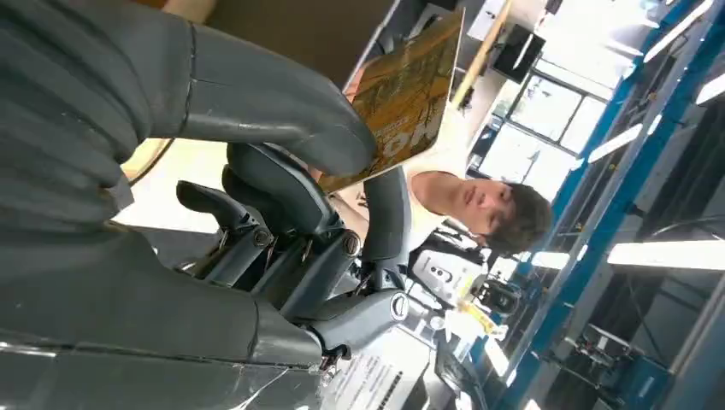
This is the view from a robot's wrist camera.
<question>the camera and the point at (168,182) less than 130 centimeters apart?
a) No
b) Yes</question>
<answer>b) Yes</answer>
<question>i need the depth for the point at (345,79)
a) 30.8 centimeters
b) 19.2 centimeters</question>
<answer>a) 30.8 centimeters</answer>
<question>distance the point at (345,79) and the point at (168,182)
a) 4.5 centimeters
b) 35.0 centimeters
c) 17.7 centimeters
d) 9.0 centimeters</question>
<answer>b) 35.0 centimeters</answer>
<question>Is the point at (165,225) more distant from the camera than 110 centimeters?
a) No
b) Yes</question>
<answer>a) No</answer>
